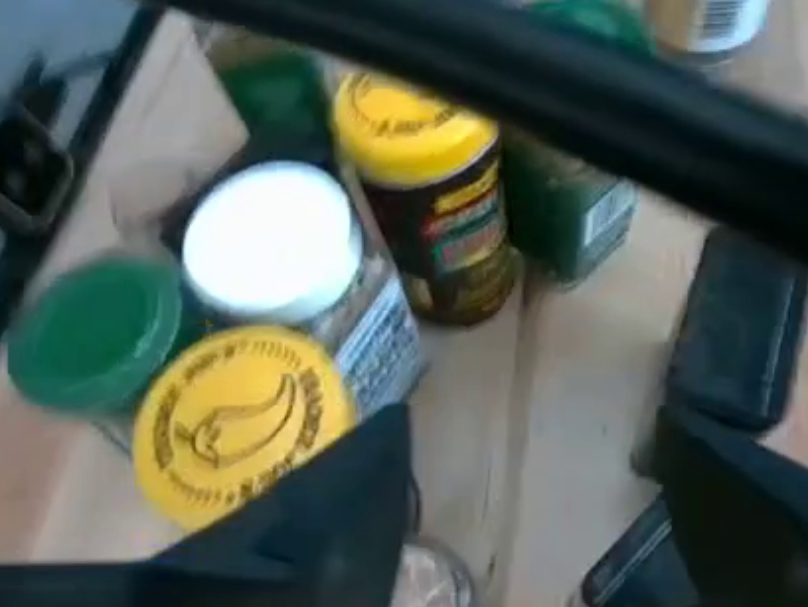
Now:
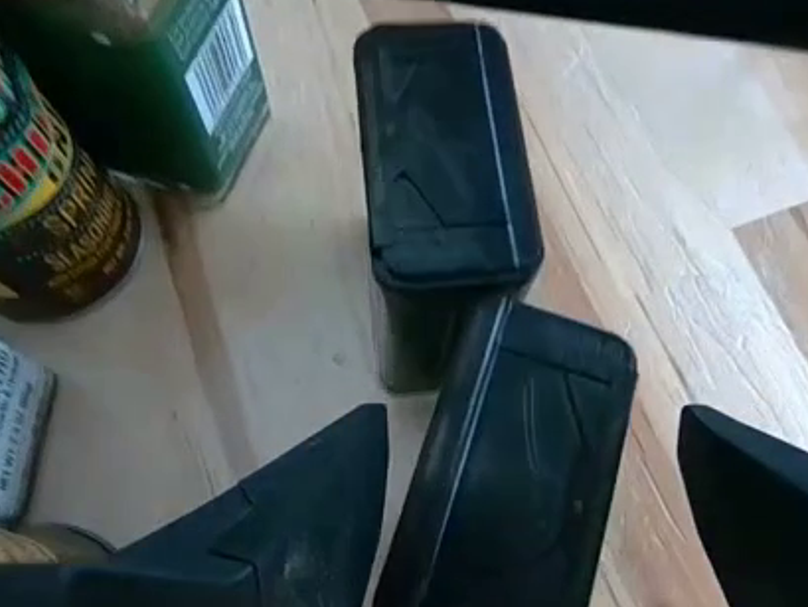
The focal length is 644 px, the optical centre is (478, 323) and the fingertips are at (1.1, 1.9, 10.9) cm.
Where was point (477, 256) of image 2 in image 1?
[736, 398]
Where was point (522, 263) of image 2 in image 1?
[769, 417]
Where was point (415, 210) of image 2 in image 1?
[706, 353]
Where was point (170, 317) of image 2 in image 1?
[508, 353]
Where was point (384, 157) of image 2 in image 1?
[699, 313]
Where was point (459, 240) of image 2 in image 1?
[728, 383]
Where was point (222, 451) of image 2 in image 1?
[504, 461]
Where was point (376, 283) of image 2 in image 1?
[660, 388]
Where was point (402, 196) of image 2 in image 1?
[701, 342]
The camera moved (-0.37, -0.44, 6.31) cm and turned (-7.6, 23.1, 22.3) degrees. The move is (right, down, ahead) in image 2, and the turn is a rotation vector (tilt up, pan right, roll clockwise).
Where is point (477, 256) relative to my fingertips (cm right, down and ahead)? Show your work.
Same point in image 1: (736, 398)
Lens distortion: small, but the point shifts too little to triangulate reliably
Depth by eye ≈ 11.3 cm
Right of the camera = (x − centre x) × depth ÷ focal length = (477 − 478) × 11.3 ÷ 644 = 0.0 cm
Down from the camera = (y − centre y) × depth ÷ focal length = (256 − 323) × 11.3 ÷ 644 = -1.2 cm
From the fingertips = (right, down, depth) − fingertips = (0.0, -1.2, 11.3) − (1.1, 1.9, 10.9) = (-1.1, -3.1, 0.4) cm
Is that point where the fingertips would close? no
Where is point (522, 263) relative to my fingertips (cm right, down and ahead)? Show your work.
Same point in image 1: (769, 417)
Lens distortion: small, but the point shifts too little to triangulate reliably
Depth by eye ≈ 11.5 cm
Right of the camera = (x − centre x) × depth ÷ focal length = (522 − 478) × 11.5 ÷ 644 = 0.8 cm
Down from the camera = (y − centre y) × depth ÷ focal length = (263 − 323) × 11.5 ÷ 644 = -1.1 cm
From the fingertips = (right, down, depth) − fingertips = (0.8, -1.1, 11.5) − (1.1, 1.9, 10.9) = (-0.3, -3.0, 0.6) cm
Is that point where the fingertips would close? no
